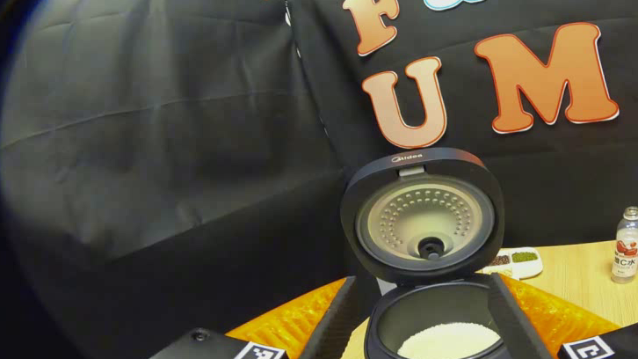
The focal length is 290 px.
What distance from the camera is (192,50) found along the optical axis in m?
0.83

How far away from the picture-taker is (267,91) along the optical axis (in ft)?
3.37

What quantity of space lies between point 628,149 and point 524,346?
2.233 ft

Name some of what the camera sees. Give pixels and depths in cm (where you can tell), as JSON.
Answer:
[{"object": "small tray", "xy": [512, 267], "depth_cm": 54.7}, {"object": "bottle", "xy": [627, 245], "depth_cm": 26.4}, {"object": "cooker", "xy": [438, 358]}]

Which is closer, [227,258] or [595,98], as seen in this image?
[595,98]

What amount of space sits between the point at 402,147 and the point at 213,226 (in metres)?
0.67

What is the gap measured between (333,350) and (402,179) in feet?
0.87

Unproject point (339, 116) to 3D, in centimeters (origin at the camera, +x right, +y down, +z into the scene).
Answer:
(7.6, -28.6, 111.2)

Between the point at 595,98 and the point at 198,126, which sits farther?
the point at 198,126

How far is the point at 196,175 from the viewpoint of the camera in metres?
0.78

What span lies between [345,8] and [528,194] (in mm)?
1017

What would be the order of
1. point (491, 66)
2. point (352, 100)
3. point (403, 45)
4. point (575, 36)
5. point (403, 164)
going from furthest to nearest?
point (352, 100)
point (403, 45)
point (491, 66)
point (575, 36)
point (403, 164)

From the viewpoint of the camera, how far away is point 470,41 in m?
0.61

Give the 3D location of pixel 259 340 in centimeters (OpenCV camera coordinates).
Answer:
(-2.9, 6.8, 9.1)

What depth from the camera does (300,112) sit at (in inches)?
43.91

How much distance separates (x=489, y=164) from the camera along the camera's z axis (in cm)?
66.2

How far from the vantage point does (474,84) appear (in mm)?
641

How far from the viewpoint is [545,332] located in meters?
0.06
